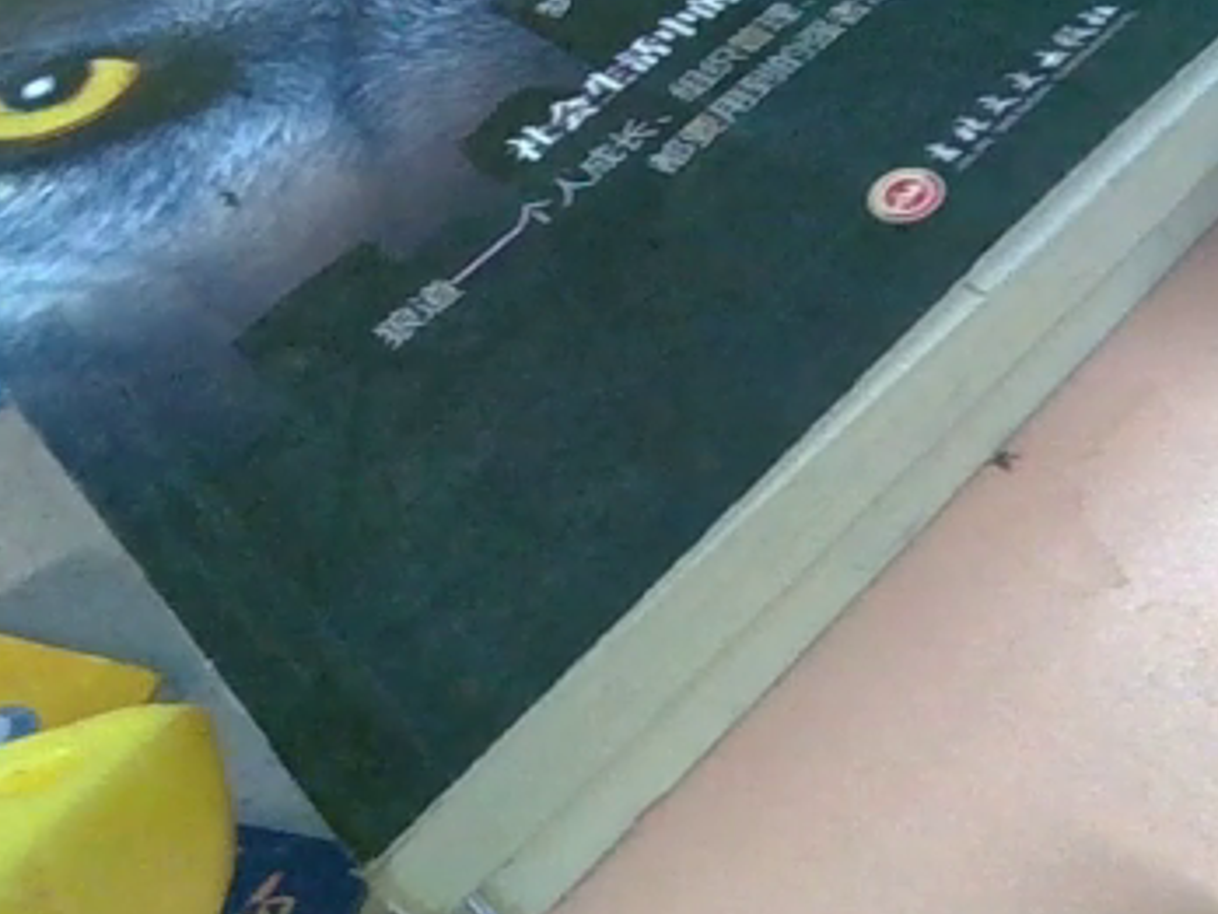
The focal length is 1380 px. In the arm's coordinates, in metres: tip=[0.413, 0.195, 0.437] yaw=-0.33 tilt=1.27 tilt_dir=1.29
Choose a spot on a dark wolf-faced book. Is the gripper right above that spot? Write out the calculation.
Dark wolf-faced book: pixel (530, 61)
Where the gripper would land: (786, 880)
Offset right in the image ≈ -0.021 m
Offset up in the image ≈ 0.071 m
Image right, in the arm's axes = (cos(yaw), sin(yaw)) = (cos(-0.33), sin(-0.33)) = (0.946, -0.324)
Image up, in the arm's axes = (-sin(yaw), cos(yaw)) = (0.324, 0.946)
Move = offset right * image right + offset up * image up = -0.021 * (0.946, -0.324) + 0.071 * (0.324, 0.946) = (0.003, 0.074) m
Goal = tip + move = (0.413, 0.195) + (0.003, 0.074) = (0.416, 0.269) m
Length of the move = sqrt(0.003^2 + 0.074^2) = 0.074 m
Lined up (within 0.02 m)? 0.074 >= 0.02, so no
